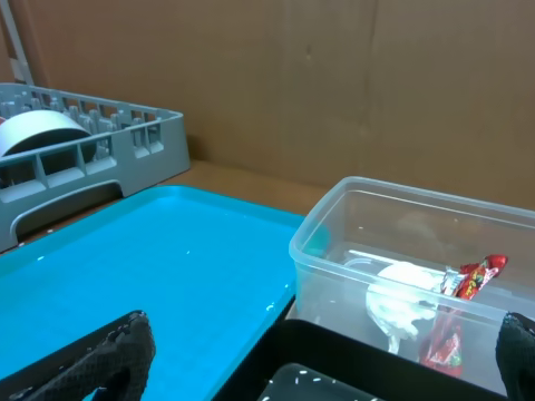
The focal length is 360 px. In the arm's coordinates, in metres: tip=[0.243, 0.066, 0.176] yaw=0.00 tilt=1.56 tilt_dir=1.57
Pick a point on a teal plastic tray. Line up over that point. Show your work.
Teal plastic tray: at (176, 255)
Spot straight below the gripper: below the image
Error right in the image ≈ -0.163 m
Error up in the image ≈ 0.290 m
Image right, in the arm's axes = (cos(yaw), sin(yaw)) = (cos(0.00), sin(0.00)) = (1.000, 0.000)
Image up, in the arm's axes = (-sin(yaw), cos(yaw)) = (0.000, 1.000)
Move = error right * image right + error up * image up = -0.163 * (1.000, 0.000) + 0.290 * (0.000, 1.000) = (-0.163, 0.290) m
Goal = tip + move = (0.243, 0.066) + (-0.163, 0.290) = (0.080, 0.356) m
Length of the move = sqrt((-0.163)^2 + 0.290^2) = 0.333 m
Lined up before the move (within 0.02 m)? 0.333 >= 0.02, so no
